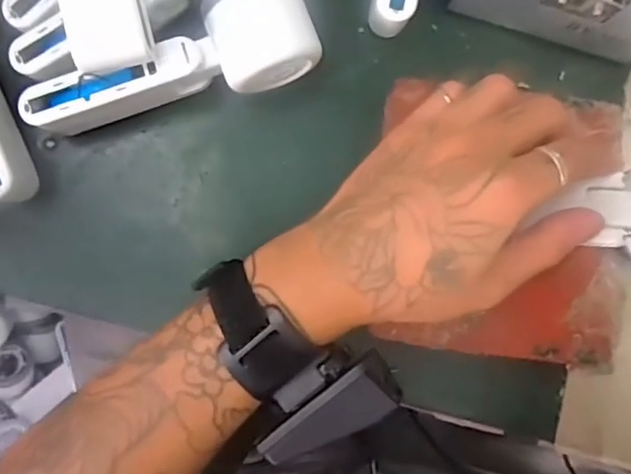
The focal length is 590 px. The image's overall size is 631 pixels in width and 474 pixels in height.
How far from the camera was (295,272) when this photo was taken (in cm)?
27.5

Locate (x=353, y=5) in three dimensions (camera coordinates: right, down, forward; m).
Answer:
(0.024, -0.147, 0.360)

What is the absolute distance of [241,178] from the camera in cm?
35.5

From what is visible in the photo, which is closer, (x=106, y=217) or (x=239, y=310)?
(x=239, y=310)

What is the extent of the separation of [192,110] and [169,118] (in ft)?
0.05

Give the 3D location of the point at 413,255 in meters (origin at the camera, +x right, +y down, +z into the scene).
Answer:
(0.043, 0.007, 0.262)

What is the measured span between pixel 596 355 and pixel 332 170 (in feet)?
0.59

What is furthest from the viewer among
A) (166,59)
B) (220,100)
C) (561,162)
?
(220,100)

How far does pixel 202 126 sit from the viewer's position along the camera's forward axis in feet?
1.18

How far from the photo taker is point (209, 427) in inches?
10.83

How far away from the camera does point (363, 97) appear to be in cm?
36.7

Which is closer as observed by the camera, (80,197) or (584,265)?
(584,265)

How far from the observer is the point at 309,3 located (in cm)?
35.5

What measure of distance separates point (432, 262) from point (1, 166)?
23.2cm

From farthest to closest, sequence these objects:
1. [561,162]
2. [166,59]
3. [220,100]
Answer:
[220,100] > [166,59] > [561,162]

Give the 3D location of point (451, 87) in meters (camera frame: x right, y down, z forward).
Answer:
(0.071, -0.079, 0.305)

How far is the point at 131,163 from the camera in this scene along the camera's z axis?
1.172 ft

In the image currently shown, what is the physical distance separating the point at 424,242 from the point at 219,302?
9.8cm

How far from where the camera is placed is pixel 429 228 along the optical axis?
25.9cm

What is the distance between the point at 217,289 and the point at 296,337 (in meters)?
0.04

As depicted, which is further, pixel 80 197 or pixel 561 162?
pixel 80 197

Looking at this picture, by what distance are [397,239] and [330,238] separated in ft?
0.10

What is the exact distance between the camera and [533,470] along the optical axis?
50.9 cm
